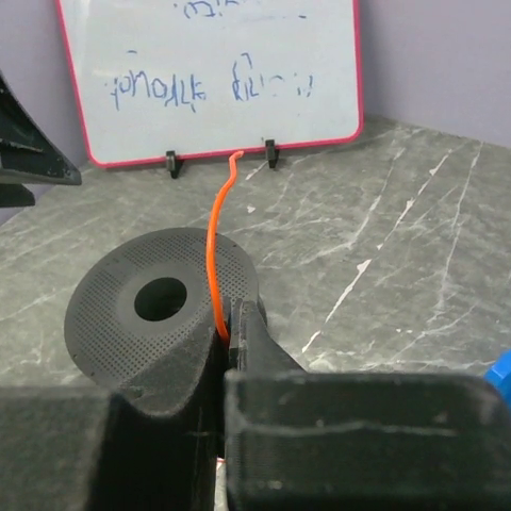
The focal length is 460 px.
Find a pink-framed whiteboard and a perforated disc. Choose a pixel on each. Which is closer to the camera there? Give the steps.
Pink-framed whiteboard: at (209, 77), depth: about 65.9 cm
Perforated disc: at (139, 302), depth: about 47.4 cm
Compare the depths: 47.4 < 65.9
Closer: perforated disc
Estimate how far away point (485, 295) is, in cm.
48.5
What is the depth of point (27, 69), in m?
0.670
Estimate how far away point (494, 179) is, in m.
0.597
